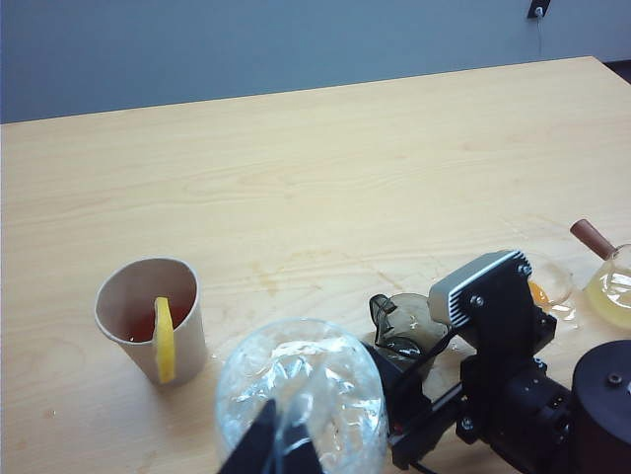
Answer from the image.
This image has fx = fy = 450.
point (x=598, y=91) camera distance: 0.718 meters.
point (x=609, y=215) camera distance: 0.529 meters.
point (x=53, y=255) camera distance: 0.468 meters.
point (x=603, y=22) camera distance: 2.046 meters.
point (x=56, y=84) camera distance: 1.412 meters.
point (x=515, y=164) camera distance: 0.589 meters.
